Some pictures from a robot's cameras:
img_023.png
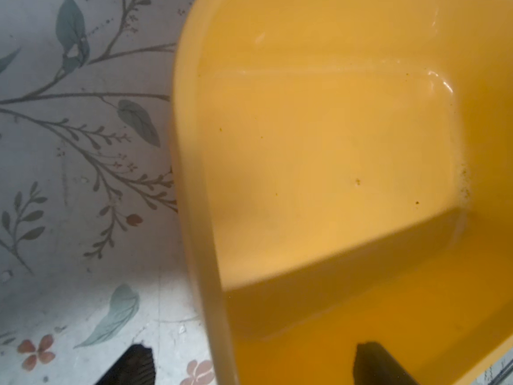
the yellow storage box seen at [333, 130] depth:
174 millimetres.
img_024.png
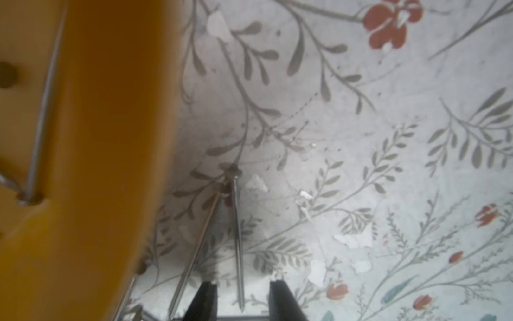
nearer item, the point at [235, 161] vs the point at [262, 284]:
The point at [235, 161].
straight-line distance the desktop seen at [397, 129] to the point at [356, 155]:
17 millimetres.
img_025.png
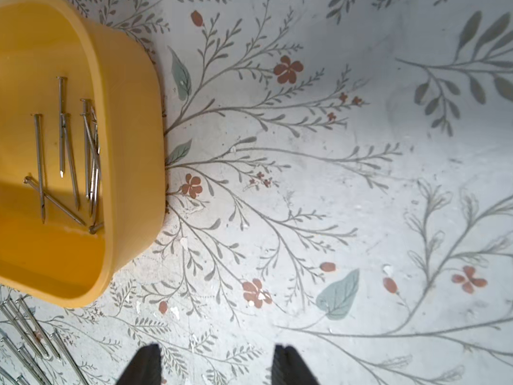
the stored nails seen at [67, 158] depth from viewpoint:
253 millimetres.
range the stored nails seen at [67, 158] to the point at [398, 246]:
247 millimetres.
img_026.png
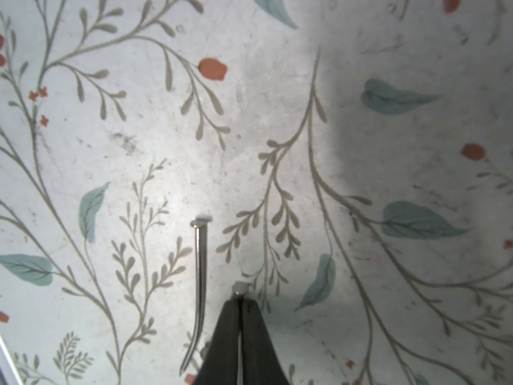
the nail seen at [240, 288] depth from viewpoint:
95 millimetres.
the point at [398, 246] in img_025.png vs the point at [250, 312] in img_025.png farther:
The point at [250, 312] in img_025.png.
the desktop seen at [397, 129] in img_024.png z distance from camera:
87 millimetres.
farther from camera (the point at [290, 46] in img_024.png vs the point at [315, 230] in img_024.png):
The point at [315, 230] in img_024.png.
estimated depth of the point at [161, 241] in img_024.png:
84 millimetres.
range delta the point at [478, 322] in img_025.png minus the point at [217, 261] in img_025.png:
-50 millimetres.
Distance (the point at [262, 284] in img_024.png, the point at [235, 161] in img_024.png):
61 millimetres.
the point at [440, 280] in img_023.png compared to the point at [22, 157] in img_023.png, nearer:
The point at [22, 157] in img_023.png.
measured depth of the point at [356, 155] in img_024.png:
88 millimetres.
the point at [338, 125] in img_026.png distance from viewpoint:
83 millimetres.
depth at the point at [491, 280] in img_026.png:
90 millimetres.
